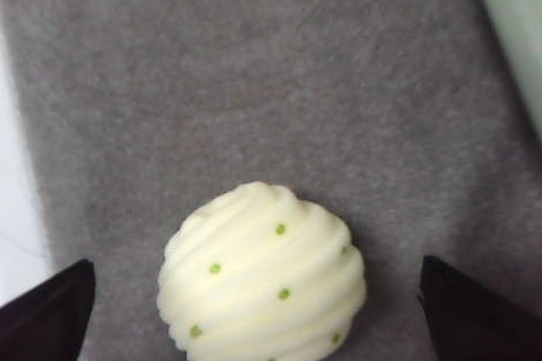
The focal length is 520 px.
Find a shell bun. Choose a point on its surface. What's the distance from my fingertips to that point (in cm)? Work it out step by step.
Where the fingertips would meet: pixel (262, 275), depth ≈ 12.3 cm
Shell bun: pixel (263, 299), depth ≈ 13.0 cm
Forward = object depth − fingertip depth = 13.0 − 12.3 = 0.7 cm
Right of the fingertips ≈ 0.0 cm
Down from the fingertips ≈ 0.8 cm
Total distance = √(forward² + right² + down²) = √(0.7² + 0.0² + 0.8²) = 1.1 cm
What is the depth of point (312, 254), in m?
0.14
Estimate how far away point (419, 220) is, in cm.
16.7
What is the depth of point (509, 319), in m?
0.09
